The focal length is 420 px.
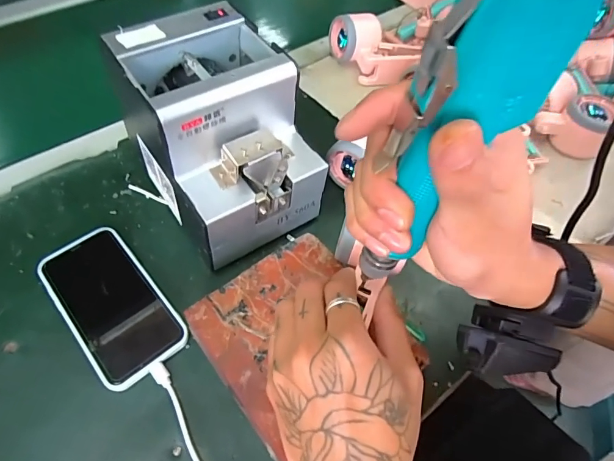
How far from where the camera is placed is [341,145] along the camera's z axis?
419 mm

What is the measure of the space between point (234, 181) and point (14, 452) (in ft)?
0.833

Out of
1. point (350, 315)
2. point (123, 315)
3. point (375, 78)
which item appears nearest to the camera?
point (350, 315)

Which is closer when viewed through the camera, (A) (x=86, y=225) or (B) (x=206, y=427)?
(B) (x=206, y=427)

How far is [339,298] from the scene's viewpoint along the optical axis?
10.40 inches

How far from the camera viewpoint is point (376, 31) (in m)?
0.562

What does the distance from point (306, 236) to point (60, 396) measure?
0.759 feet

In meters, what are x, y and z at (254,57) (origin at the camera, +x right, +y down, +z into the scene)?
(-0.048, -0.158, 0.381)

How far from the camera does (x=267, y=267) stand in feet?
1.154

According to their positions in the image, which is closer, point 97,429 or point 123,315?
point 97,429

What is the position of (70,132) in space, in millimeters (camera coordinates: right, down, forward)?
(-479, -198, 825)

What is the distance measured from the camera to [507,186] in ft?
0.678

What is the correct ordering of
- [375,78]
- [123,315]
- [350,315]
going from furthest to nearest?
[375,78] > [123,315] > [350,315]

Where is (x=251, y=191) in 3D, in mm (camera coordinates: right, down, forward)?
(-46, -32, 344)

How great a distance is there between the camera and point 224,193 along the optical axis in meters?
0.342

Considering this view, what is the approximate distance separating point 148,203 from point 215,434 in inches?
9.09

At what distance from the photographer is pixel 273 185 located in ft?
1.165

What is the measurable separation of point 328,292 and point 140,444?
0.182 m

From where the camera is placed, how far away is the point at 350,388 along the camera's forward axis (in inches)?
9.16

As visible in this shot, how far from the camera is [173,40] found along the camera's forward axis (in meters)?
0.343

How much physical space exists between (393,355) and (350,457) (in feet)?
0.220

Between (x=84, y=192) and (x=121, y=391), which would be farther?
(x=84, y=192)

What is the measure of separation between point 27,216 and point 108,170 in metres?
0.089
